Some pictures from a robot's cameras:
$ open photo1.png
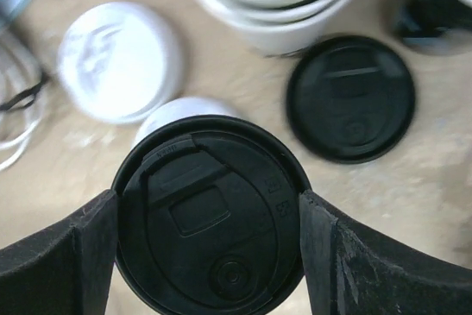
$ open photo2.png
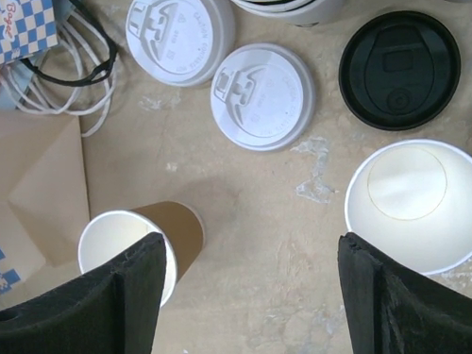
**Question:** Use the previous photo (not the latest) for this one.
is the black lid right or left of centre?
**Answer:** right

